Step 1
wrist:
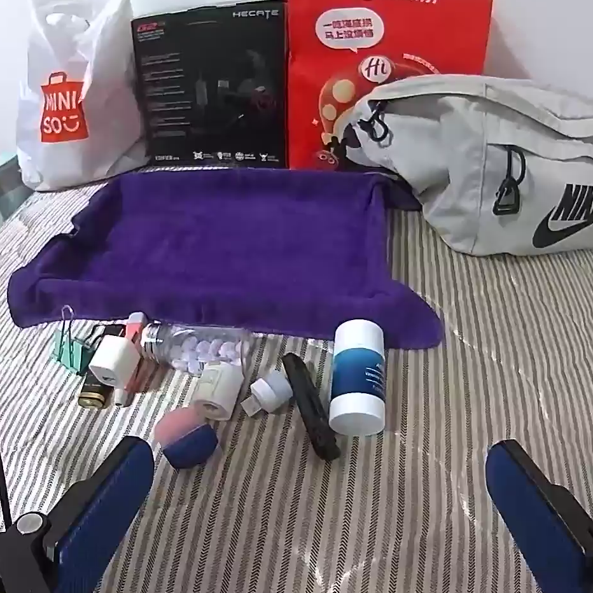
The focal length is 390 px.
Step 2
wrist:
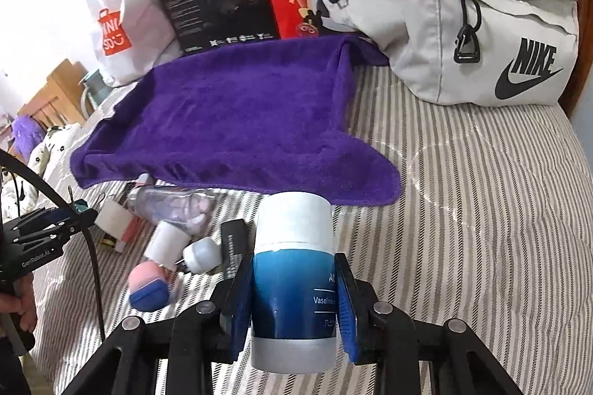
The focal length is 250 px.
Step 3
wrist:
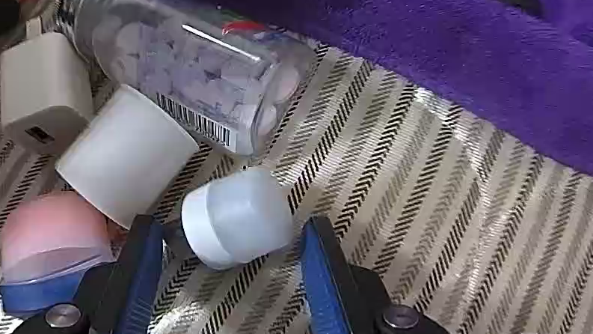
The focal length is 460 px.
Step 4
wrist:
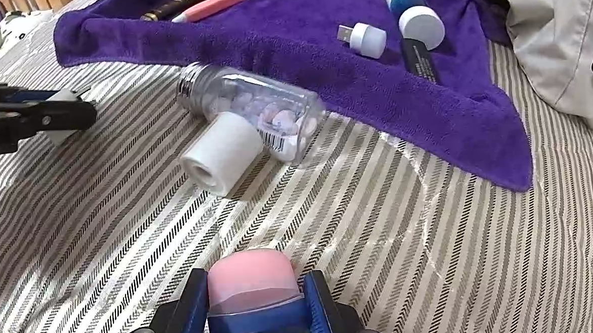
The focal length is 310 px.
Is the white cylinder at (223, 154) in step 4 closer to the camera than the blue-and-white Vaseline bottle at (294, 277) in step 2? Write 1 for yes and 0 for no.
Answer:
0
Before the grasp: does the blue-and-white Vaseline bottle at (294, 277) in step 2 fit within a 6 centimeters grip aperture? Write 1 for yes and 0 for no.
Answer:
1
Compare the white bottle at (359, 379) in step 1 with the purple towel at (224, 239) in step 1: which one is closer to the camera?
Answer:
white bottle
